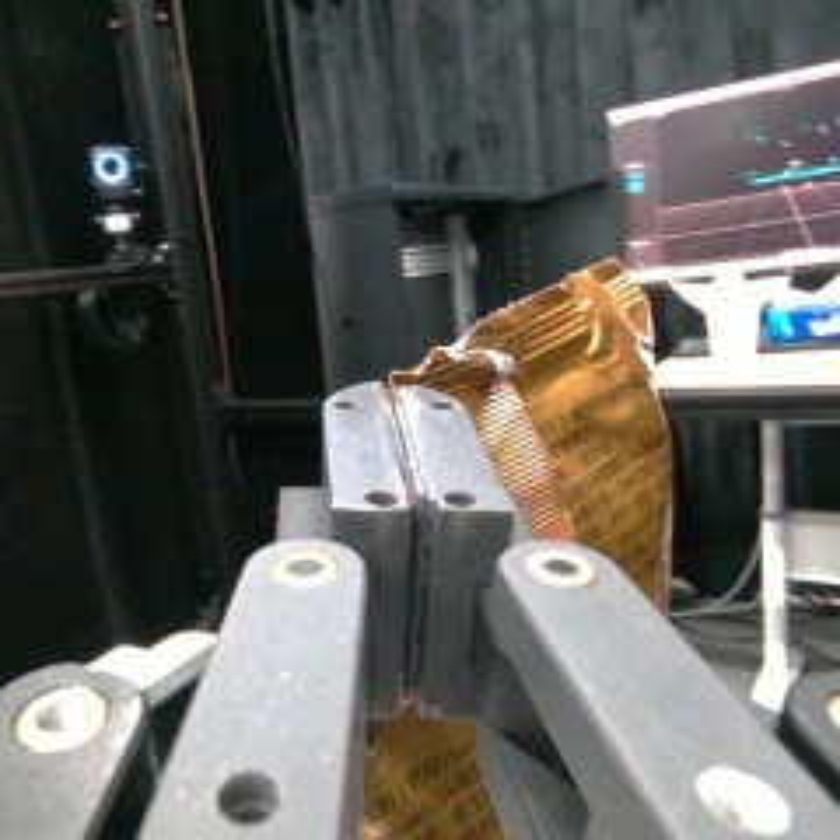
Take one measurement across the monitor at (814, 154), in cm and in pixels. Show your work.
Actual span ~ 34.2 cm
Edges: (802, 70), (831, 264)
Apparent span = sqrt((831 - 802)**2 + (264 - 70)**2) = 196 px
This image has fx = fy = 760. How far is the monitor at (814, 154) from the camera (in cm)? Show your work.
Depth = focal length * actual span / apparent span = 760 * 34.2 / 196 = 132.6 cm
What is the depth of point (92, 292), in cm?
149.0
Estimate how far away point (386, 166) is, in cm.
230.4
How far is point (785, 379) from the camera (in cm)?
104.9
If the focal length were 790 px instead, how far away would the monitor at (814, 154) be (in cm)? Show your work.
Depth = focal length * actual span / apparent span = 790 * 34.2 / 196 = 137.8 cm
